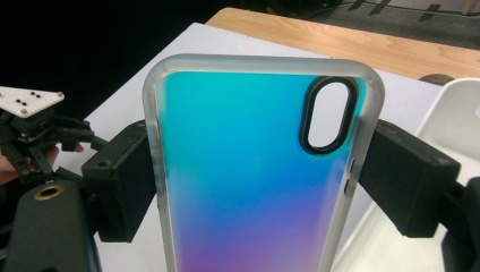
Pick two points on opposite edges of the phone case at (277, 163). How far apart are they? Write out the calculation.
True span: about 7.5 cm
Edges: (154, 163), (362, 163)
Span in the image = 362 - 154 = 208 px
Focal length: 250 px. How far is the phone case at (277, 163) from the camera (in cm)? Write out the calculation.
Distance = focal length * true span / span in the image = 250 * 7.5 / 208 = 9.0 cm
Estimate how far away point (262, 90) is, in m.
0.08
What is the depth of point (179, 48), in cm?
60.1
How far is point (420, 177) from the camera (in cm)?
7.0
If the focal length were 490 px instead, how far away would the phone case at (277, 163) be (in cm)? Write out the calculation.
Distance = focal length * true span / span in the image = 490 * 7.5 / 208 = 17.7 cm
